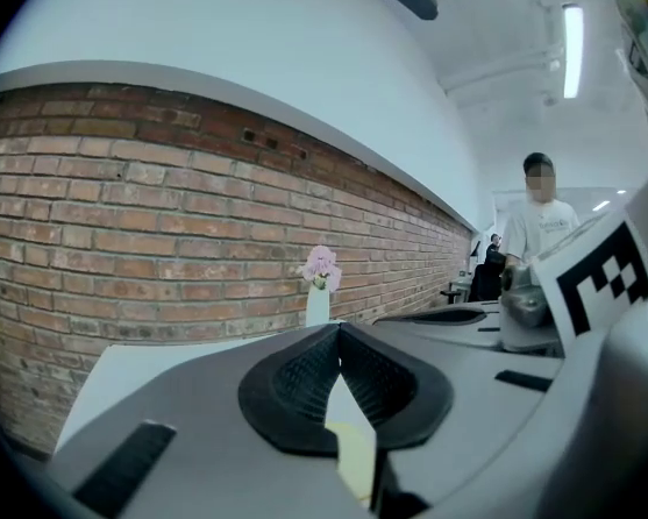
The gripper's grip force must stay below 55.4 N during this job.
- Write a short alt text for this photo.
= A wide-angle gripper view of a pinkish-purple flower in a white vase beside a brick wall, with a person standing in the background.
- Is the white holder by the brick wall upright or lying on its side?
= Upright
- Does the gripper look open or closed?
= Closed, with the tips together
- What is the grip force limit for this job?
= The grip force must stay below 55.4 N.
- Calculate the distance from the spot at pixel (298, 386) to the vase near (318, 297). Give it in inches. Just the number.
= 18.3
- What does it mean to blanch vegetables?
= Boil briefly, then cool in ice water
